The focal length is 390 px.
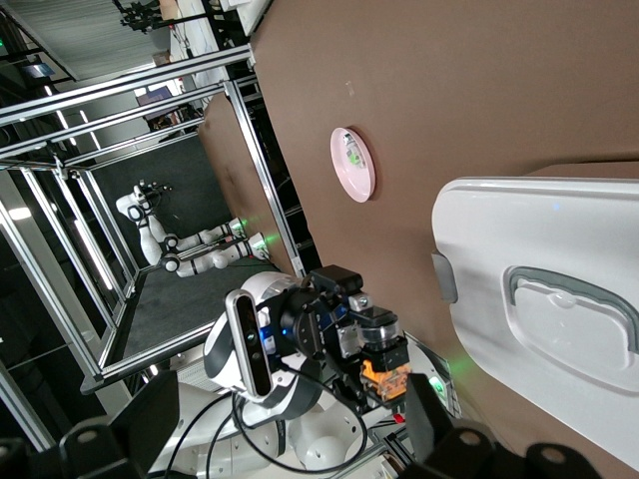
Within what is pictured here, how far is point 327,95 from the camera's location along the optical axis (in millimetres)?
918

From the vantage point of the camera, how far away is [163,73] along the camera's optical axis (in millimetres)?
1256

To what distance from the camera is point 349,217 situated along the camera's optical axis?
3.616 ft

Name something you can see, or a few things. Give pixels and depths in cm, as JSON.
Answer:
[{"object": "switch", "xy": [385, 380], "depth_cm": 33.0}]

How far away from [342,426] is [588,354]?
656 millimetres

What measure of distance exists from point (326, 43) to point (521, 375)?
2.414 feet

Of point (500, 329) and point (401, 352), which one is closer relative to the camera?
point (401, 352)

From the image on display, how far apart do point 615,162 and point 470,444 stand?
382 millimetres

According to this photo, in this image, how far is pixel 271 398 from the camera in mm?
432

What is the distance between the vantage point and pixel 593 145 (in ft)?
1.299

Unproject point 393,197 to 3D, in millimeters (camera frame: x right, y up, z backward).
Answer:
(154, 94, -828)

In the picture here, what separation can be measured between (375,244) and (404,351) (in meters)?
0.692

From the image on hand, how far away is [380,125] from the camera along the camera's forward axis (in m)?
0.759

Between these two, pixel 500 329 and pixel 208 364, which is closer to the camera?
pixel 500 329

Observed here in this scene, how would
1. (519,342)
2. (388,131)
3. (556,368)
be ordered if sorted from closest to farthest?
1. (556,368)
2. (519,342)
3. (388,131)

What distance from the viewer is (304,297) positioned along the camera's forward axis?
0.380 metres

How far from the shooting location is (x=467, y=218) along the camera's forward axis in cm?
37.9

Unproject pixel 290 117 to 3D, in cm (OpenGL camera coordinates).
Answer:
(-10.2, 39.6, -123.2)
